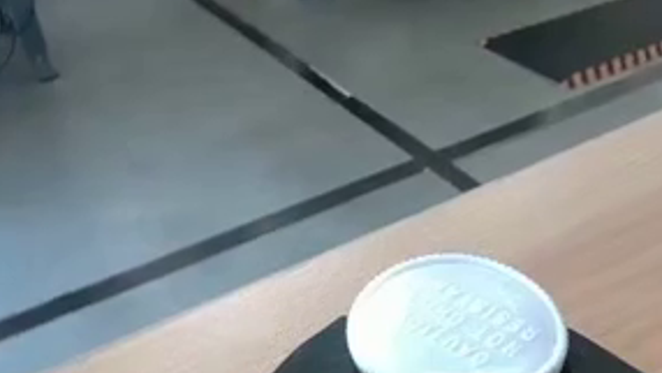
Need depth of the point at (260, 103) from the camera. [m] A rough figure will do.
Estimated at 2.41 m.

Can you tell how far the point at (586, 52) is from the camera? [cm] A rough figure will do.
It's about 259 cm away.

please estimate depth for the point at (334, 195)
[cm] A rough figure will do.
Roughly 195 cm.

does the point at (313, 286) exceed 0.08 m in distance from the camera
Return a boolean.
True

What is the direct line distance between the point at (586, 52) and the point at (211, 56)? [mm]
roughly 1327 mm

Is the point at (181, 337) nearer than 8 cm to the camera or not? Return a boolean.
False

